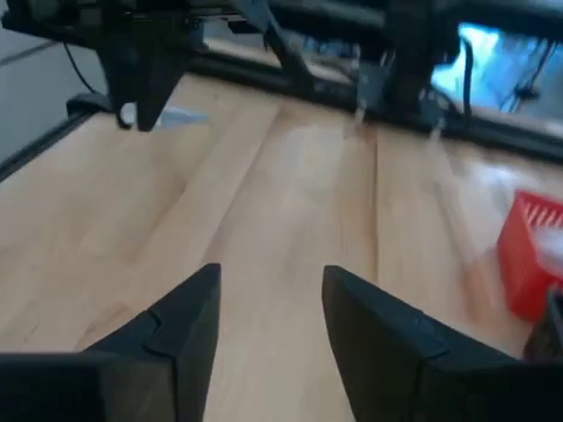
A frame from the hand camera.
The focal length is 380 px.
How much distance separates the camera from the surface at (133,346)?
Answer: 5.9 centimetres
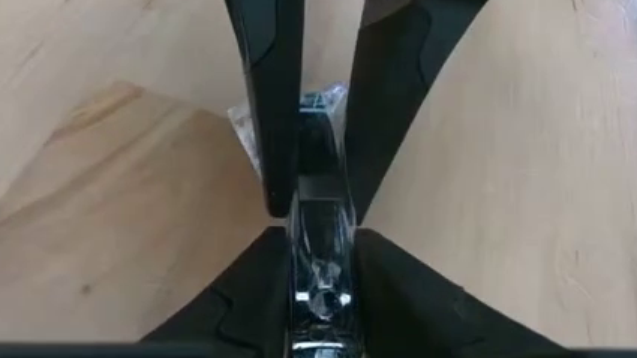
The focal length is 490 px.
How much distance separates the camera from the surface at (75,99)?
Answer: 13.4 centimetres
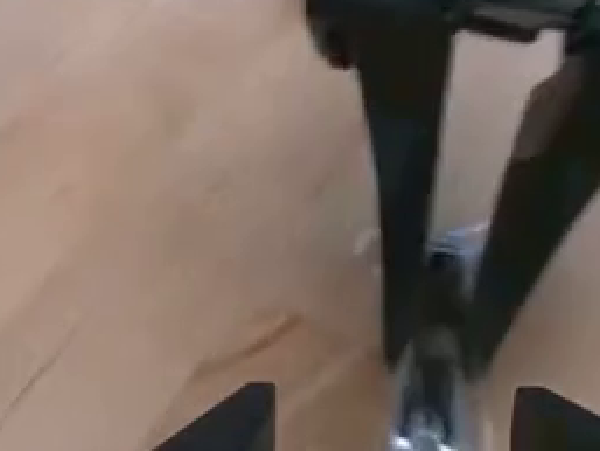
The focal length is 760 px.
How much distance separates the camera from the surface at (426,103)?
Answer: 15.1 centimetres
